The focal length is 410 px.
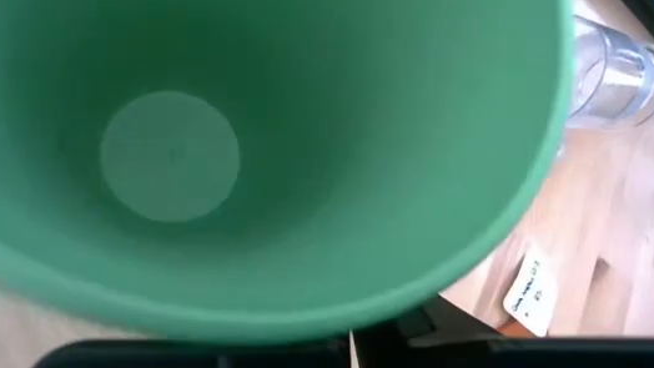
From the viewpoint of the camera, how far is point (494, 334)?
59mm

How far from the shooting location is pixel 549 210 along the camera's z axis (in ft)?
0.992

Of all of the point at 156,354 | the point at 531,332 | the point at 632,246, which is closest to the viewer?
the point at 156,354

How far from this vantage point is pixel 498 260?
0.273m

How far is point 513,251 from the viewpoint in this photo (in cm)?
28.0

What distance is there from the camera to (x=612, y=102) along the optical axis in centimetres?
26.4

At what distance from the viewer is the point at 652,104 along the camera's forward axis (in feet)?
0.925

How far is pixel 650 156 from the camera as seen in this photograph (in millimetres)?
374

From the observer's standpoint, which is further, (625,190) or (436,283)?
(625,190)

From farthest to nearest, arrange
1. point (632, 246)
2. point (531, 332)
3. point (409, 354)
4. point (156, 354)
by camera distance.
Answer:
point (632, 246), point (531, 332), point (409, 354), point (156, 354)

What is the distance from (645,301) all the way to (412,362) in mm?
379

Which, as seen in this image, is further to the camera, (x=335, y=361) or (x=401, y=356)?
(x=401, y=356)

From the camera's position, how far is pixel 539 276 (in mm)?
283

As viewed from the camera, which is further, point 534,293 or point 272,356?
point 534,293

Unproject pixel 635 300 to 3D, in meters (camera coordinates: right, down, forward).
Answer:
(0.247, 0.093, 0.330)

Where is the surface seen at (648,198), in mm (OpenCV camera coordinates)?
(280, 13, 361)

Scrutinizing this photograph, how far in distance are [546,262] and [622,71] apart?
133 mm

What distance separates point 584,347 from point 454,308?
0.033m

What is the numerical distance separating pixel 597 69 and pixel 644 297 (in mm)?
204

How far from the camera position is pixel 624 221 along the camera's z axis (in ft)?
1.118

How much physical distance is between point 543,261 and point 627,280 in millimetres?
98

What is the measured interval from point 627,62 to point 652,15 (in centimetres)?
21.3

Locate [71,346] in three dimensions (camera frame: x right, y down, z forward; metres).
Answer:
(-0.023, 0.014, 0.034)
